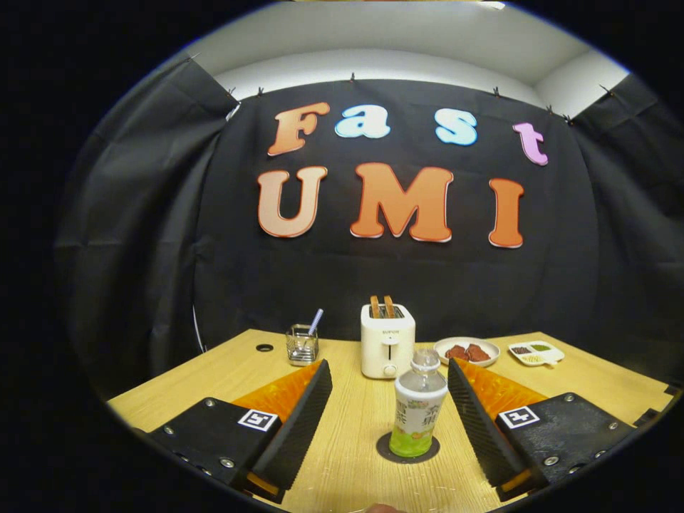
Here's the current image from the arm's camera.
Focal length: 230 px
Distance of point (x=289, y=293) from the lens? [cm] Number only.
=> 87.3
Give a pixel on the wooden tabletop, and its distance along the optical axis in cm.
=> (x=355, y=427), 29.8 centimetres
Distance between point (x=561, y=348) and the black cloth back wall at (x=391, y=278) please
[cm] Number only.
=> 66.9
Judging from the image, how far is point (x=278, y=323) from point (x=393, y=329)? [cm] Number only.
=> 56.5
